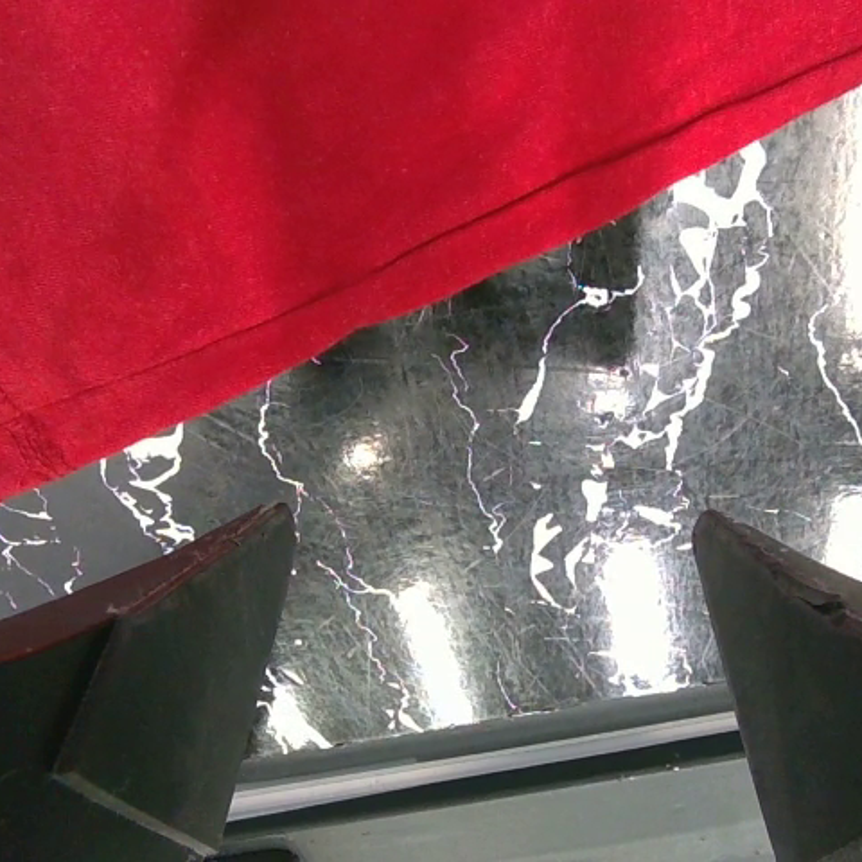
Prompt: Is the red cloth at x=184, y=193 on the gripper's right or left side? Return JSON.
Response: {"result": "left"}

Prompt: From where this photo was taken, how far away is the red cloth at x=184, y=193, in centimetres? Round it. Return JSON.
Response: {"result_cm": 15}

